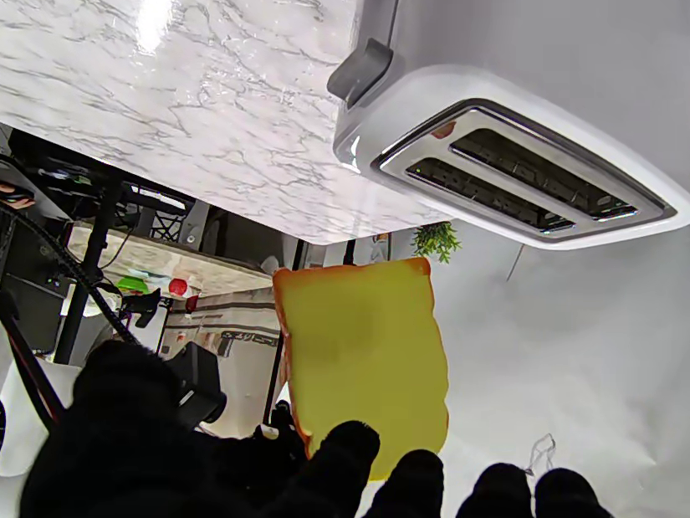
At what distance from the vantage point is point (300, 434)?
269mm

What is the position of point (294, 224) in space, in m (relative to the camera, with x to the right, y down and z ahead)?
(-0.106, -0.072, 1.006)

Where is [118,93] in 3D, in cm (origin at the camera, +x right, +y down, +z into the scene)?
(-28.8, -21.0, 61.2)

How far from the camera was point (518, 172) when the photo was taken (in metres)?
0.268

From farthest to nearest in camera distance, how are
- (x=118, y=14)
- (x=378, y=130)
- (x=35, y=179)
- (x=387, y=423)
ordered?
(x=35, y=179)
(x=118, y=14)
(x=387, y=423)
(x=378, y=130)

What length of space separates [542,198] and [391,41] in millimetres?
136

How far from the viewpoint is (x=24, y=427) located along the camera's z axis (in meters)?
0.195

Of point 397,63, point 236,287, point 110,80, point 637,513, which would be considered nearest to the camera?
point 397,63

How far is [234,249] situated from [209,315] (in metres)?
0.692

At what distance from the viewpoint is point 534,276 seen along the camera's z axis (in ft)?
2.851

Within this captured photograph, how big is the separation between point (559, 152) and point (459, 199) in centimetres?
9.3

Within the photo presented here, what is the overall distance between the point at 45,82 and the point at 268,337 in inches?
53.20

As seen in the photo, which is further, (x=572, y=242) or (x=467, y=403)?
(x=467, y=403)

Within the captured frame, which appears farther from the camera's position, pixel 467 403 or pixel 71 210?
pixel 71 210

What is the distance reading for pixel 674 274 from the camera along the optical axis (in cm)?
74.0

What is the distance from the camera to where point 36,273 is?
1.088m

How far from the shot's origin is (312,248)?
1705mm

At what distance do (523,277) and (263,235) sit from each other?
132.6 cm

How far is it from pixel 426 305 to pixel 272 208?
2.216 feet

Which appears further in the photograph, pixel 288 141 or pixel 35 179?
pixel 35 179

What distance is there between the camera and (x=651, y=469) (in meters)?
0.690

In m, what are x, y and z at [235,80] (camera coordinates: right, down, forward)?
(-0.121, -0.199, 0.532)

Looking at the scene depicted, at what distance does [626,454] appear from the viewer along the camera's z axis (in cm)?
71.5
